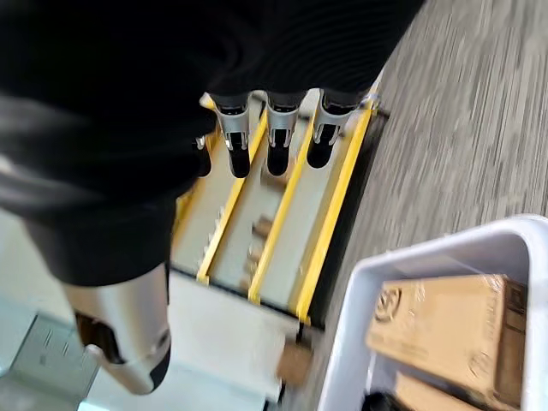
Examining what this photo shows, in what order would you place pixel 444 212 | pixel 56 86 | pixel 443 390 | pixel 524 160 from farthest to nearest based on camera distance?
pixel 444 212, pixel 524 160, pixel 443 390, pixel 56 86

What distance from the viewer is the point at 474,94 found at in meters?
0.879

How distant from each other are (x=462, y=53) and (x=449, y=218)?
2.249 feet

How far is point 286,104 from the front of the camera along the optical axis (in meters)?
0.131

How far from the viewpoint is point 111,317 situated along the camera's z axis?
6.8 centimetres

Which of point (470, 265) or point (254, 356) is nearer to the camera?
point (470, 265)

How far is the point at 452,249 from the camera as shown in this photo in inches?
10.88

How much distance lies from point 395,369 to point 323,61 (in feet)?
1.664

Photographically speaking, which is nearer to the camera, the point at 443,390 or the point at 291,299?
the point at 443,390

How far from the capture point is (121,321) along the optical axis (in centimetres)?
6.9

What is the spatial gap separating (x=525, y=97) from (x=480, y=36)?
1.387 feet

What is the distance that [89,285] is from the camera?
0.062m

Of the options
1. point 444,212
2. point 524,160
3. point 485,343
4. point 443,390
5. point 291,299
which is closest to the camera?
point 485,343

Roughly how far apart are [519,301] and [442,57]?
1.319 meters

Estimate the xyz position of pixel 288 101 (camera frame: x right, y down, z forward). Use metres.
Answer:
(0.013, -0.055, 0.128)

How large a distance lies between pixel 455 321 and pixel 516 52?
913 mm

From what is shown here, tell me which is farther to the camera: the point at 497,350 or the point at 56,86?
the point at 497,350

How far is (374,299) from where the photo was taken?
0.471 m

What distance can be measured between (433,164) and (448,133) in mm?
116

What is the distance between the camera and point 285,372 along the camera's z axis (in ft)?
5.544

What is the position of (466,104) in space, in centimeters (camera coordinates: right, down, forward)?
(68.8, -38.4, 90.9)

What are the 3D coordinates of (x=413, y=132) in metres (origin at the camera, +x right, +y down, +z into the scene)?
(0.674, -0.383, 1.206)

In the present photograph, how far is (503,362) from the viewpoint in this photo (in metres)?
0.230
